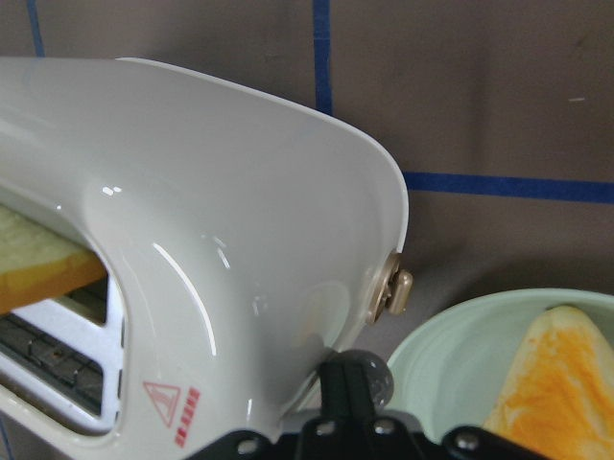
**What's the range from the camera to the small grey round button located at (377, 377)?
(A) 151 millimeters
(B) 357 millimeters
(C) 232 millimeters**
A

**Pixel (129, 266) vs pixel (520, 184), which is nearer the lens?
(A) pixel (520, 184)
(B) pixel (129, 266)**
B

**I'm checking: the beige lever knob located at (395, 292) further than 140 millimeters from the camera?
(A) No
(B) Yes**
B

